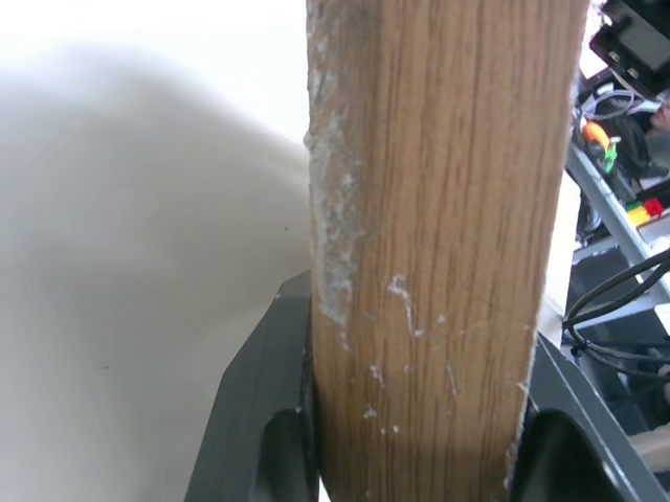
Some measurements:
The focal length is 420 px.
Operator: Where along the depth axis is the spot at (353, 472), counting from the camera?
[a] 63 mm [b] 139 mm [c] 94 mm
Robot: a
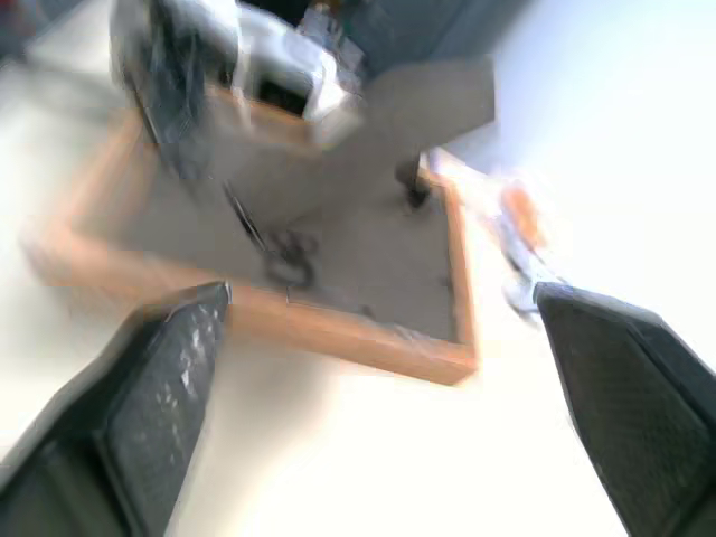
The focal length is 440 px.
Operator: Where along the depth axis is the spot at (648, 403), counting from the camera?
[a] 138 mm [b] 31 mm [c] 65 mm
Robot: c
